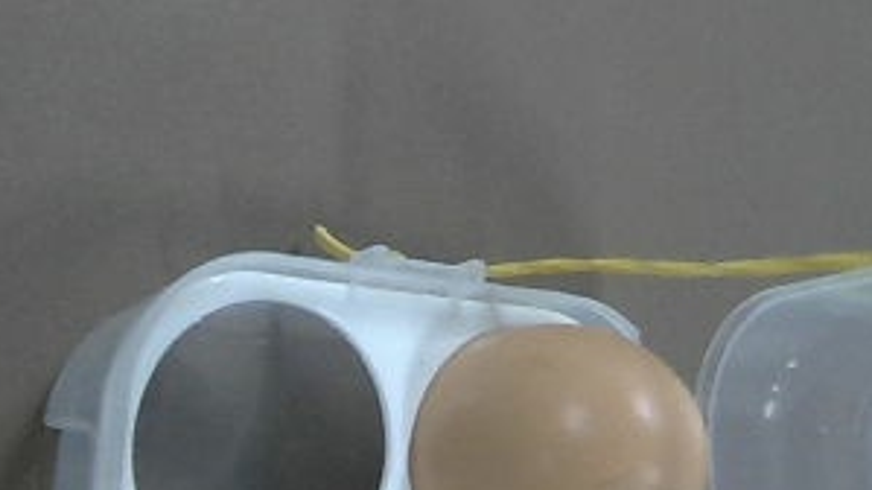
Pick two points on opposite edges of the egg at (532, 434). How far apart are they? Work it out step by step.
Real span ≈ 4.5 cm
Opposite edges: (416, 428), (707, 443)
Span in pixels = √((707 − 416)² + (443 − 428)²) = 291 px
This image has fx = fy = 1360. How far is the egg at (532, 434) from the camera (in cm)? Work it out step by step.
Depth = focal length × real span ÷ span in pixels = 1360 × 4.5 ÷ 291 = 21.0 cm
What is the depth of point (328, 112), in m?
0.26
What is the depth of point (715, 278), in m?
0.30
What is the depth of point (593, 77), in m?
0.30
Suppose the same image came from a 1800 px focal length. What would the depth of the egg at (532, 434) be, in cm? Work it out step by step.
Depth = focal length × real span ÷ span in pixels = 1800 × 4.5 ÷ 291 = 27.8 cm
